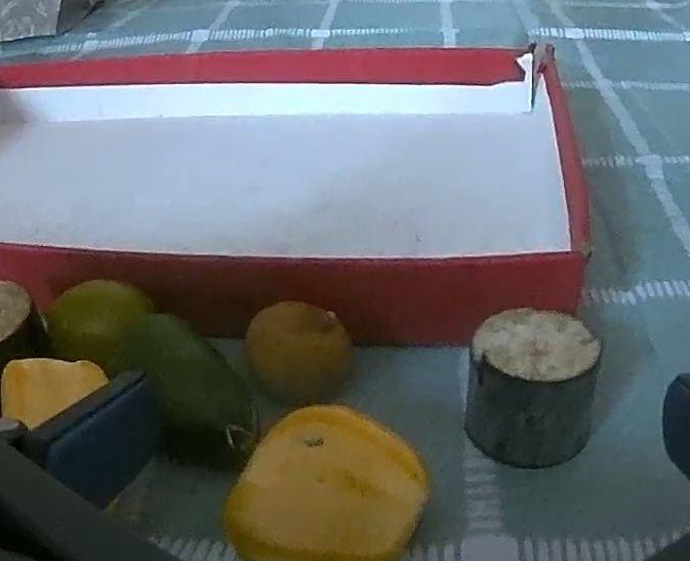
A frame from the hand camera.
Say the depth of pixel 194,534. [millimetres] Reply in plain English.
Pixel 194,534 sits 180mm from the camera.
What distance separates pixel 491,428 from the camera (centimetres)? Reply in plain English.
From the lens, pixel 491,428 is about 19.2cm away.
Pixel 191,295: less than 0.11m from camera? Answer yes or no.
no
